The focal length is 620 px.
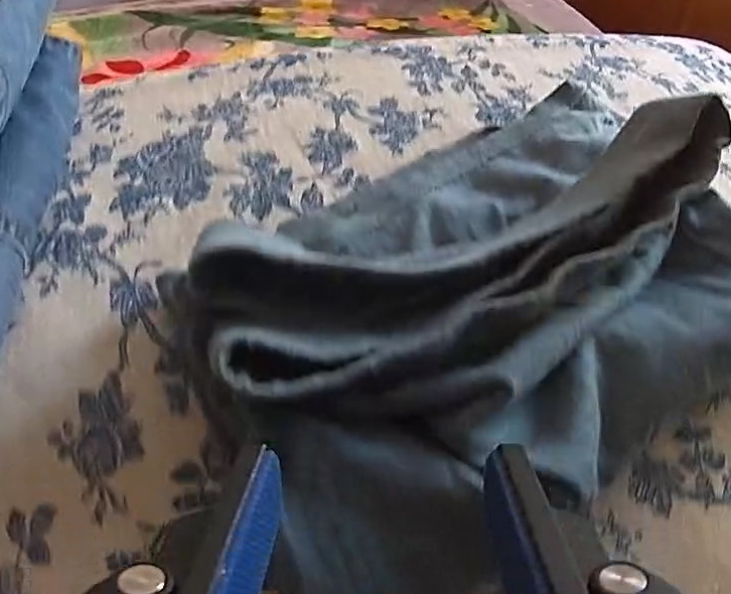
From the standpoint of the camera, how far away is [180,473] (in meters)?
0.165

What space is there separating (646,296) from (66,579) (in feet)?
0.617

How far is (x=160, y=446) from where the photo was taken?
17.0 cm

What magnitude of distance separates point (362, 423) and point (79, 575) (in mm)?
87

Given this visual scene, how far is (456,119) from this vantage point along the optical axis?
1.021ft

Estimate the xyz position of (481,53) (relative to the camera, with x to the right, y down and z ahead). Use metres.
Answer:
(0.074, -0.157, 0.375)

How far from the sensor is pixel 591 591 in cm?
7.1

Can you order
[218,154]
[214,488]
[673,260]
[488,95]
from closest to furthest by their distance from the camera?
[214,488] < [673,260] < [218,154] < [488,95]

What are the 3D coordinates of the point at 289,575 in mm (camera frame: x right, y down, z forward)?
(-18, 65, 135)

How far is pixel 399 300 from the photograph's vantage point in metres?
0.163

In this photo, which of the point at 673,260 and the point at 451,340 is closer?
the point at 451,340

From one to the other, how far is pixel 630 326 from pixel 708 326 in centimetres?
2.7

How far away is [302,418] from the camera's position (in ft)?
0.491

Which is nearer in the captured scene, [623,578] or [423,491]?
[623,578]

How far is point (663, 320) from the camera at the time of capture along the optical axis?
0.170m

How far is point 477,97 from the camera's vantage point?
330mm

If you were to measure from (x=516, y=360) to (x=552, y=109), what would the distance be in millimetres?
178

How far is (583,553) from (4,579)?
14.7 centimetres

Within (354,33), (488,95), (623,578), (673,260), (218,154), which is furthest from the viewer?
(354,33)

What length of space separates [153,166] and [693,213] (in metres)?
0.230

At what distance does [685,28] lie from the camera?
1.446 meters

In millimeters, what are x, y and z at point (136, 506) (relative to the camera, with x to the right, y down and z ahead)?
(-63, 57, 156)

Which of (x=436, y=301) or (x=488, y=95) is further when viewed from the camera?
(x=488, y=95)
